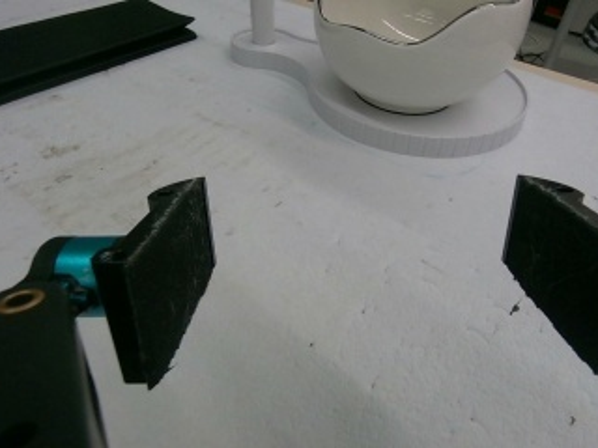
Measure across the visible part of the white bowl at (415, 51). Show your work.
Real size ≈ 11.3 cm
Edges: (324, 56), (512, 56)
Apparent size = 512 − 324 = 188 px
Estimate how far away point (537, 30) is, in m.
2.262
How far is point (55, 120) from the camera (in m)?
0.279
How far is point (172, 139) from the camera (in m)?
0.267
